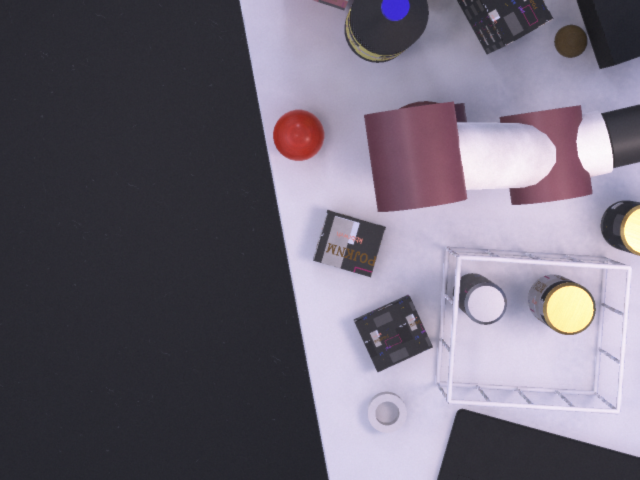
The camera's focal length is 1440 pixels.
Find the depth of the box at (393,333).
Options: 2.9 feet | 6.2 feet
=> 6.2 feet
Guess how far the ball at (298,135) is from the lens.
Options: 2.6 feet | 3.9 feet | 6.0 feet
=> 6.0 feet
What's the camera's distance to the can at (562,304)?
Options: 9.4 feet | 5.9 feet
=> 5.9 feet
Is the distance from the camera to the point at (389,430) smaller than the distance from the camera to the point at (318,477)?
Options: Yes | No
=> Yes
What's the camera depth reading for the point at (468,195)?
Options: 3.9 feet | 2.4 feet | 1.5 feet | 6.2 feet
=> 6.2 feet
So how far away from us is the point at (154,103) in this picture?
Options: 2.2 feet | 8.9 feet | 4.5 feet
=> 8.9 feet
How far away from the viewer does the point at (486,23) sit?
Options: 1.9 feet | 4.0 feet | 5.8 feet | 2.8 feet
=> 5.8 feet
